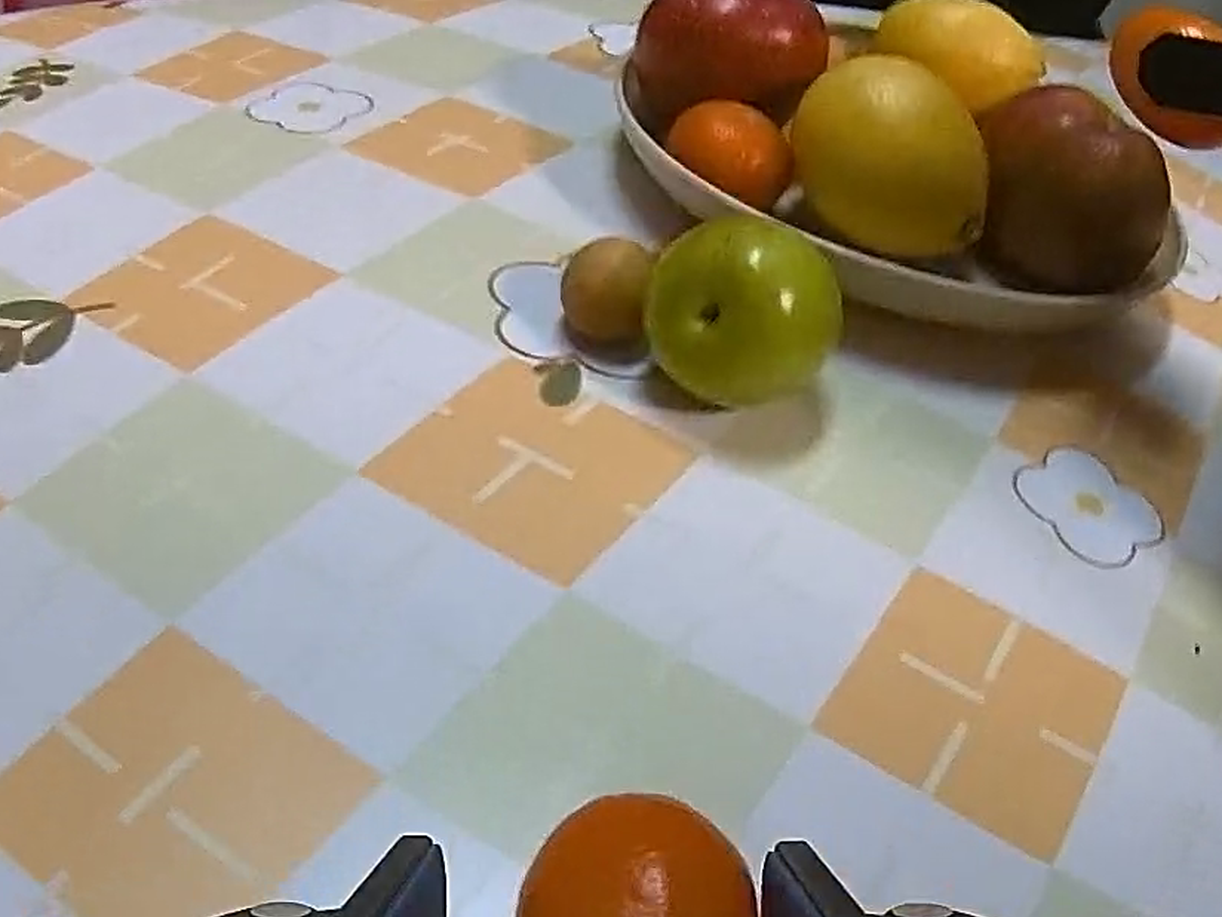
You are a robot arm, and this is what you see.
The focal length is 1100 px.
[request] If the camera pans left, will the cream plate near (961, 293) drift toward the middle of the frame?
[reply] no
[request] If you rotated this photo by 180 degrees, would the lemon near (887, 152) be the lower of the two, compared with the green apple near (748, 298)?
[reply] yes
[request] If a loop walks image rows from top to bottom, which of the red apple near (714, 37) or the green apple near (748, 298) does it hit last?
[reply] the green apple
